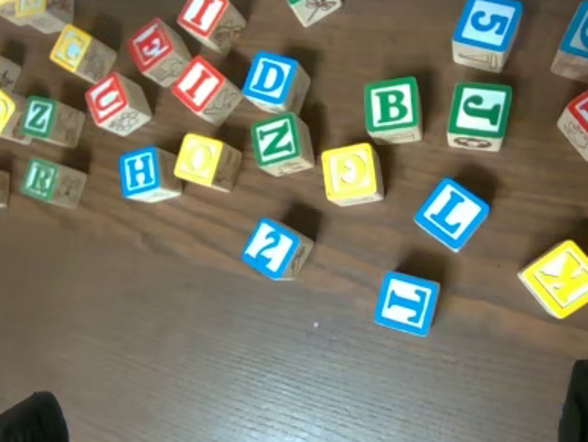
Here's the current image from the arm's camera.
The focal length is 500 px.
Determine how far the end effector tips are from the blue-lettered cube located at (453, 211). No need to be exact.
0.20m
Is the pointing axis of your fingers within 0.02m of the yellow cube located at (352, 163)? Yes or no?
no
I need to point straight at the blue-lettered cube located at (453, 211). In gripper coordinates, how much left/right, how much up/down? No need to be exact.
right: 0.08m; down: 0.03m
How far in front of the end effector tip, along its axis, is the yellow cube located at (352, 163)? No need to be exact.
0.21m
